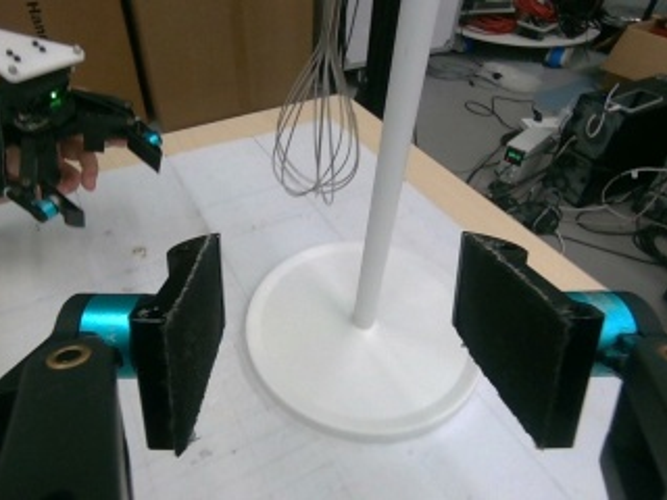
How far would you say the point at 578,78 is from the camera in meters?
2.53

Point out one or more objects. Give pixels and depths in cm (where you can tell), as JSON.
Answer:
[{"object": "pole", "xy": [388, 167], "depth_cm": 28.9}, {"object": "whisk", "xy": [317, 123]}]

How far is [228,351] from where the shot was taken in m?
0.39

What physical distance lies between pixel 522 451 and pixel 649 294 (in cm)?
130.7

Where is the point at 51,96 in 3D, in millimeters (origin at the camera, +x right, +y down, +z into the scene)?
(-233, -127, 353)

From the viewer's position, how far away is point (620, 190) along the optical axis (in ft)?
5.37

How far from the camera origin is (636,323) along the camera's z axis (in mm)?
78

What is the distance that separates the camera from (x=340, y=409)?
344 millimetres

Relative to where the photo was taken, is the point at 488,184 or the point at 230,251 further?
the point at 488,184

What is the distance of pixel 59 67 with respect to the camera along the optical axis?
0.33m

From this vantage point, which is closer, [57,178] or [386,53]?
[57,178]

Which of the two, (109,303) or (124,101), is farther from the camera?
(124,101)

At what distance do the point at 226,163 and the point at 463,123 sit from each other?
1745mm

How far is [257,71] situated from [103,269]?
1.78 metres

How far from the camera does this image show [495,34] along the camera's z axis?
2614 mm

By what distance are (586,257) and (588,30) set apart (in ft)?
5.89

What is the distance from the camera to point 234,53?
6.248 ft

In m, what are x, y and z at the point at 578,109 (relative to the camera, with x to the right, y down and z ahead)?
(0.788, -0.456, 1.534)
